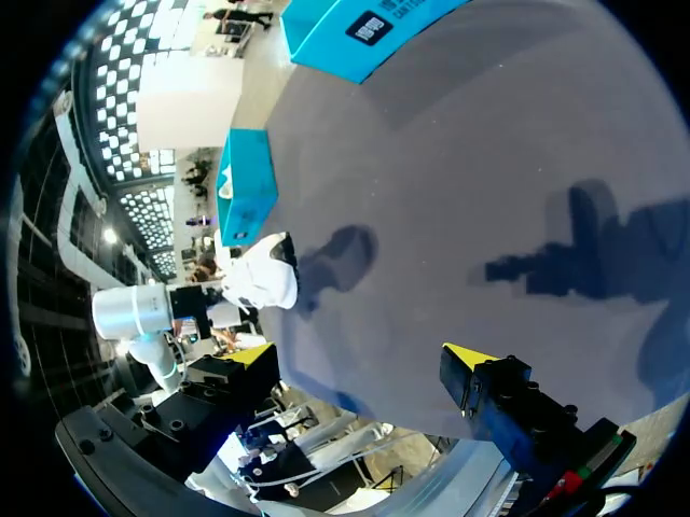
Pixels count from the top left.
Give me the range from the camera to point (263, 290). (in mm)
Approximately 310 millimeters
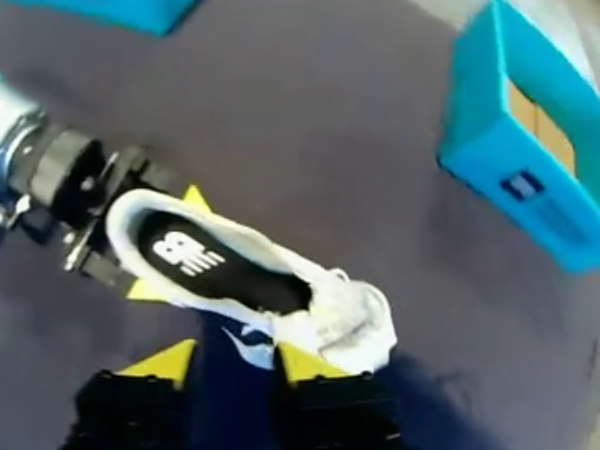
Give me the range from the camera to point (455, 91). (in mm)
Approximately 475 millimeters
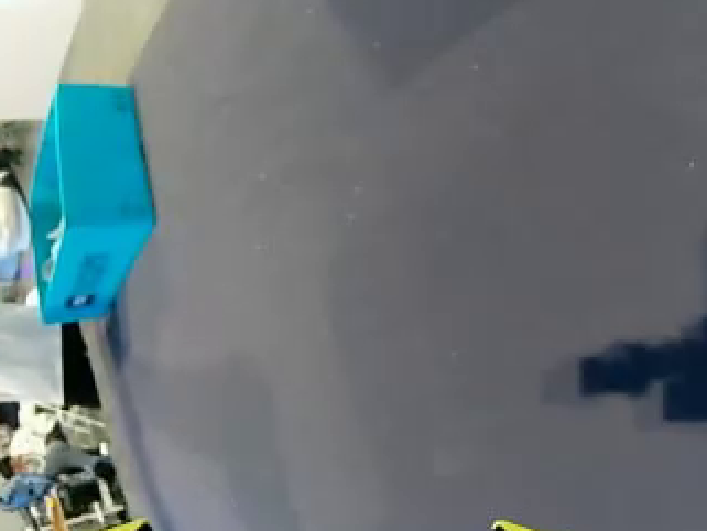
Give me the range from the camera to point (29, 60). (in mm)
Approximately 4556 millimeters
